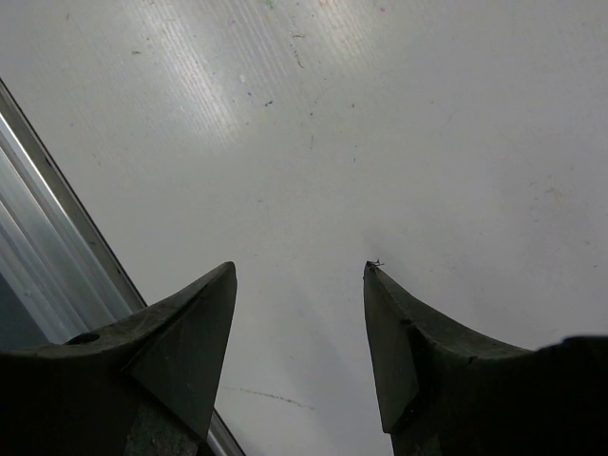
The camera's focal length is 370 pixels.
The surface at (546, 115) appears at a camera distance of 264mm.
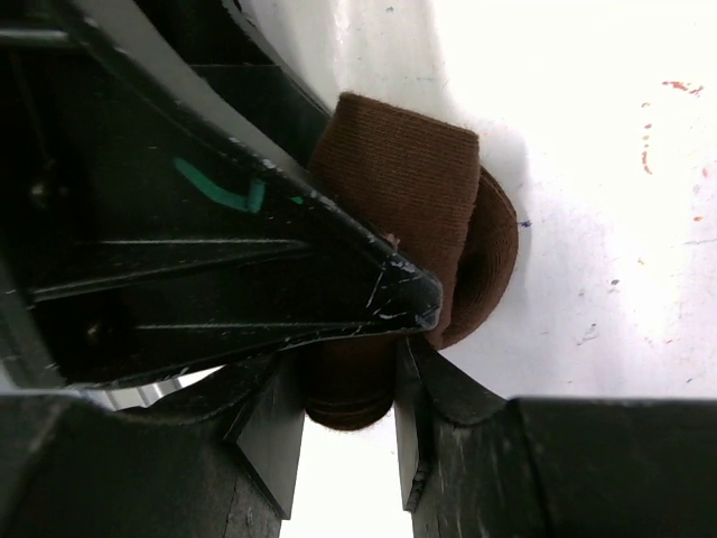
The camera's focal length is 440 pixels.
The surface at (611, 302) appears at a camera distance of 135mm.
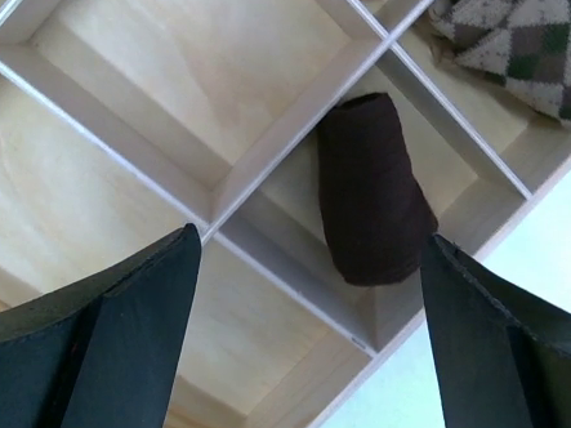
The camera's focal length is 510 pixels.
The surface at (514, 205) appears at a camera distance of 242mm.
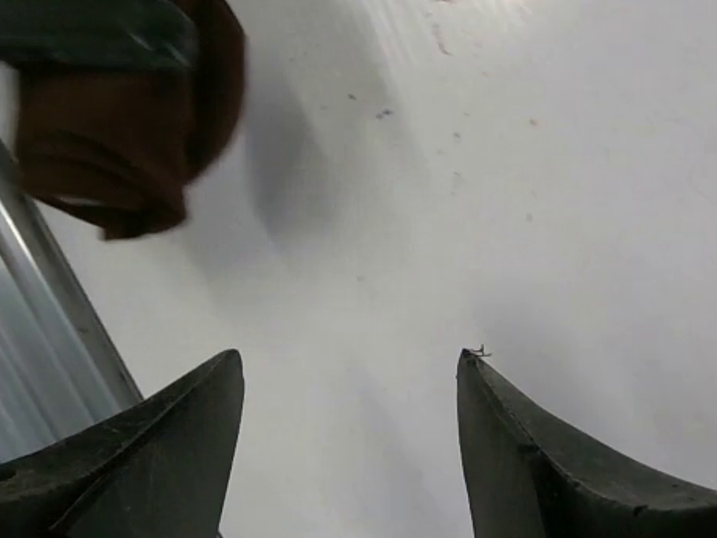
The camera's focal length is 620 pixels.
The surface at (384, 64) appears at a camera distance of 267mm.
